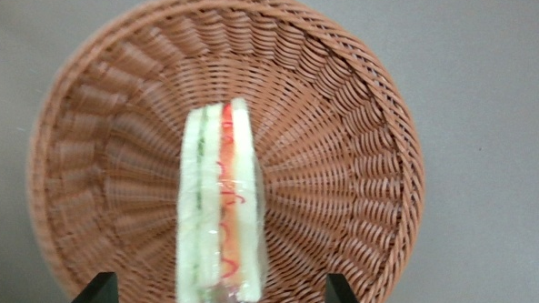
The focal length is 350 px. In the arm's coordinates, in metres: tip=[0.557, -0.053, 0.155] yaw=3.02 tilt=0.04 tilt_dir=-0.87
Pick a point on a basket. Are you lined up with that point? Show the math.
Basket: at (335, 140)
Spot straight below the gripper: (230, 250)
Offset right in the image ≈ 0.080 m
Offset up in the image ≈ 0.054 m
Image right, in the arm's axes = (cos(yaw), sin(yaw)) = (cos(3.02), sin(3.02)) = (-0.993, 0.121)
Image up, in the arm's axes = (-sin(yaw), cos(yaw)) = (-0.121, -0.993)
Move = offset right · image right + offset up · image up = 0.080 · (-0.993, 0.121) + 0.054 · (-0.121, -0.993) = (-0.086, -0.044) m
Target = tip + move = (0.557, -0.053) + (-0.086, -0.044) = (0.471, -0.097) m
Distance to move = √((-0.086)² + (-0.044)²) = 0.097 m
Lined up (within 0.02 m)? 0.097 ≥ 0.02, so no
